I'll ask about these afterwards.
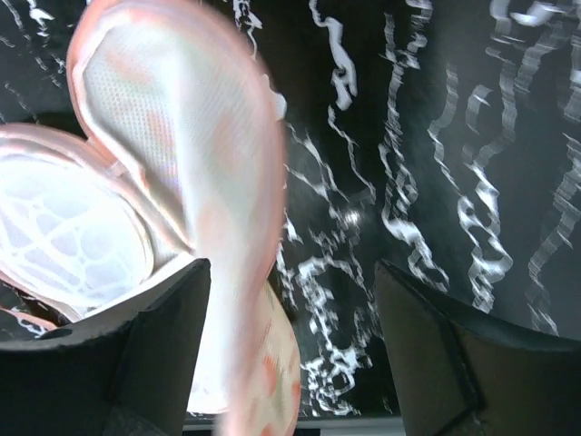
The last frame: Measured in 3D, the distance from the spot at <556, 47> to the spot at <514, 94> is 1.2 inches.
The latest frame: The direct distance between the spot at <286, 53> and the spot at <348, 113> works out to 2.1 inches.
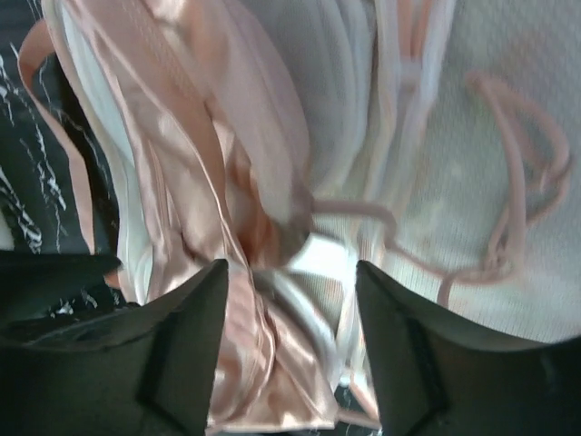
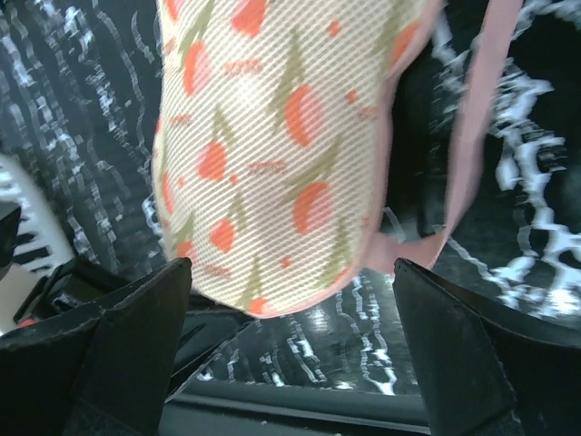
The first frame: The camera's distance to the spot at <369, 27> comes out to 8.1 inches.
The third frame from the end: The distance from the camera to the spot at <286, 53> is 8.5 inches.
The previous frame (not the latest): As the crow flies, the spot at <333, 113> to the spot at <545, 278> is 4.6 inches.
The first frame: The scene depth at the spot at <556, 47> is 7.9 inches.
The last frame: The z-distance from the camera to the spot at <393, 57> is 6.4 inches.
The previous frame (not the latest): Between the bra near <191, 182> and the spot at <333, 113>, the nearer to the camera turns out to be the spot at <333, 113>.
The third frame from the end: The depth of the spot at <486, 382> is 2.5 inches.
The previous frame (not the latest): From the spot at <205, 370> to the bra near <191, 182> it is 3.6 inches.
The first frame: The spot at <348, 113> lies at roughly 9.1 inches from the camera.
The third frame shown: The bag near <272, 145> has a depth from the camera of 7.4 inches.
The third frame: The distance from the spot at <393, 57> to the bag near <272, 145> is 2.8 inches.
